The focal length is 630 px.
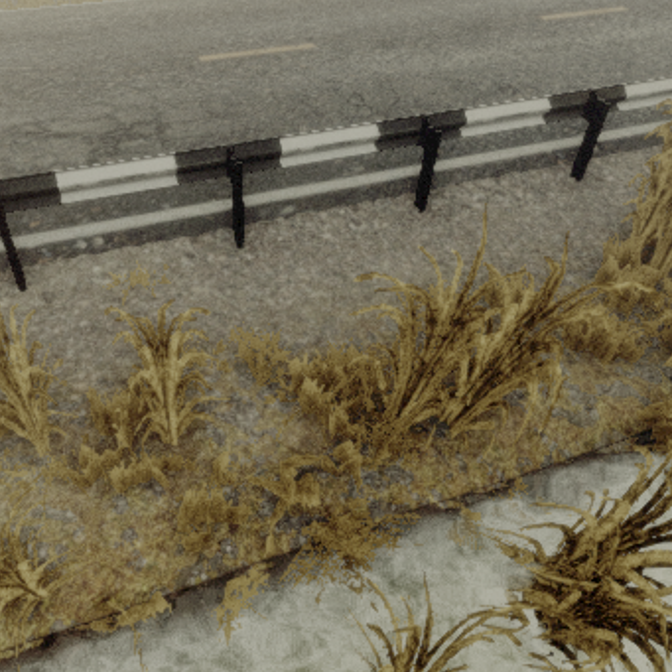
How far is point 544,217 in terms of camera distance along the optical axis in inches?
271

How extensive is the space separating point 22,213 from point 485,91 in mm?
6082

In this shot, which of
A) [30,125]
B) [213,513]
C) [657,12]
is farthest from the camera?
[657,12]

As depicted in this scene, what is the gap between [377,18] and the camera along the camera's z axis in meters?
10.6

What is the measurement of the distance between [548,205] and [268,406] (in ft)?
13.6

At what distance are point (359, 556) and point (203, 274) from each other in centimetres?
316

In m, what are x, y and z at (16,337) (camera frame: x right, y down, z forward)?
(-1.92, 0.01, 3.60)

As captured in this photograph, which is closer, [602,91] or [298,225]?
[298,225]

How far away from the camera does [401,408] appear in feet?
14.6

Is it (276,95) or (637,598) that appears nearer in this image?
(637,598)

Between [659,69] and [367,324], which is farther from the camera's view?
[659,69]

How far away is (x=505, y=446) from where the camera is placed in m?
4.73

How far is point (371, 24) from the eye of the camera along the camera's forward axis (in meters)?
10.3

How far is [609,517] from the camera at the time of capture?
373 cm

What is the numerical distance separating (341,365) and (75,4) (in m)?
9.92

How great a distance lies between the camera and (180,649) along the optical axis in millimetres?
3734

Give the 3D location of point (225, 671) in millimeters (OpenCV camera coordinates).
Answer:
(-696, 2074, 3825)

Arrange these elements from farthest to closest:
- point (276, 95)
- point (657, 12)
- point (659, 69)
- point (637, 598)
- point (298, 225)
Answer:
point (657, 12)
point (659, 69)
point (276, 95)
point (298, 225)
point (637, 598)

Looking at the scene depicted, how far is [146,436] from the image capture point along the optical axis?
13.0 feet

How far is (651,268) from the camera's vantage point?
19.1ft

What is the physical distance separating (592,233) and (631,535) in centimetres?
400

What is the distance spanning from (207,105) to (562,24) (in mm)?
6403

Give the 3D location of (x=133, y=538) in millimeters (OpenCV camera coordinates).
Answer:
(-1288, 1279, 3840)
